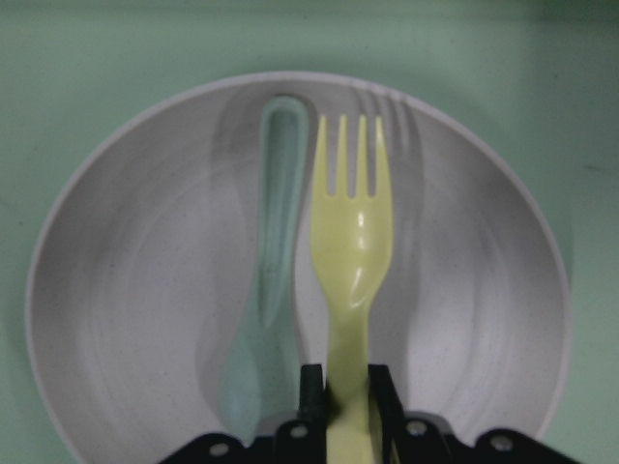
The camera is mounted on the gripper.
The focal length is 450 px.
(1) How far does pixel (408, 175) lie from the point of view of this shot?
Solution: about 6.8 in
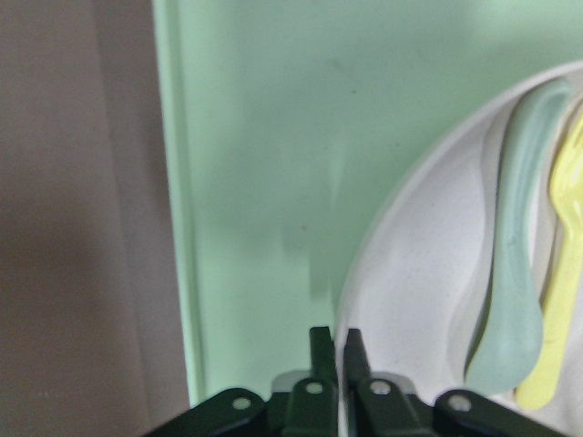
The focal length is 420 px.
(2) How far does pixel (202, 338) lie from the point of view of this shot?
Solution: about 6.5 in
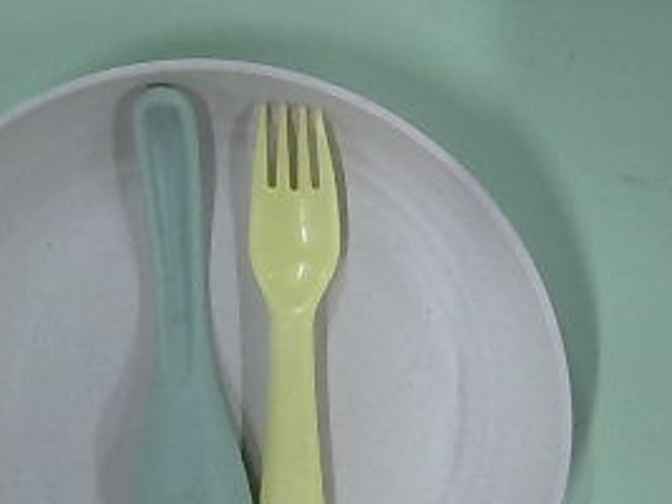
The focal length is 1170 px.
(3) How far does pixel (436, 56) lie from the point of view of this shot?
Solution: about 13.1 in
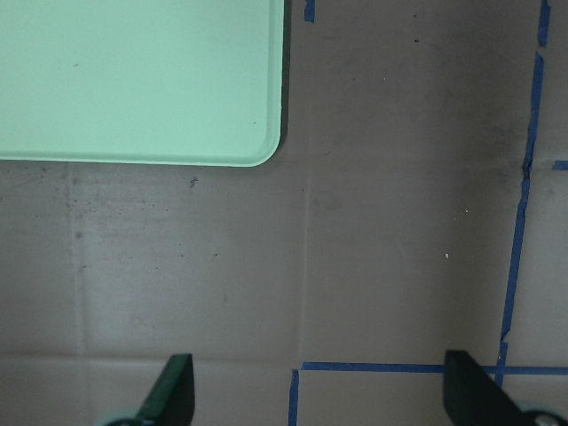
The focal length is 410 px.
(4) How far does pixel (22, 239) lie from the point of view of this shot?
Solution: about 17.6 in
